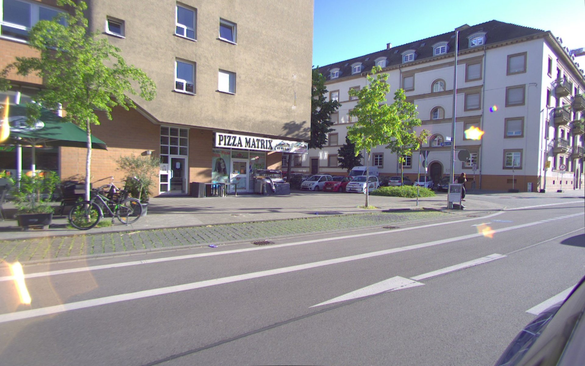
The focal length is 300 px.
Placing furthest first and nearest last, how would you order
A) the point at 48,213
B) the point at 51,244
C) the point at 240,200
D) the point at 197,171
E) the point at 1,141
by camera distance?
the point at 197,171
the point at 240,200
the point at 1,141
the point at 48,213
the point at 51,244

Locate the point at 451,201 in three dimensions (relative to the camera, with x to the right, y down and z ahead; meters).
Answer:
(7.96, 1.05, 14.82)

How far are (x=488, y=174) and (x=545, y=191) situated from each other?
199 inches

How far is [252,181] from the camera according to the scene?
20.2 m

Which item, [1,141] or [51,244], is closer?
[51,244]

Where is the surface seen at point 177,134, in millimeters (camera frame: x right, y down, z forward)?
(-6199, -2440, 16916)

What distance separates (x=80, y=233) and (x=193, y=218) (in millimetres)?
3077

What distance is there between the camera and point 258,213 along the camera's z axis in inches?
441

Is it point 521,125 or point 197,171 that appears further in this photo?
point 521,125

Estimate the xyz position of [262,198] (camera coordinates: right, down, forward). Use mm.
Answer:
(-1421, 986, 16711)

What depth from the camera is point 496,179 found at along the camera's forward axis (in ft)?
106

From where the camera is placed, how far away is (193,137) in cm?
1738

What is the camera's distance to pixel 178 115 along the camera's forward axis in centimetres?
1549

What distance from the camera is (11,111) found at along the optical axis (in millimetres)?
8622

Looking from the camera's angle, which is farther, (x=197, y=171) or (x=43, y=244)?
(x=197, y=171)

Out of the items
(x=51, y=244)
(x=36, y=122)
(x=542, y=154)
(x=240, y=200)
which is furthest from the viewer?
(x=542, y=154)

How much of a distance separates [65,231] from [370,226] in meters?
8.86

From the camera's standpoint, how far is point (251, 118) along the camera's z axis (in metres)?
18.2

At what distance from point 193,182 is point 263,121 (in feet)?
18.2

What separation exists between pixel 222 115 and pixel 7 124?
997 cm

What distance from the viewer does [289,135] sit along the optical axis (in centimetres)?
2013

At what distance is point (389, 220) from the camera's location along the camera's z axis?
445 inches

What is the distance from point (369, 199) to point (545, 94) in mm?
25780
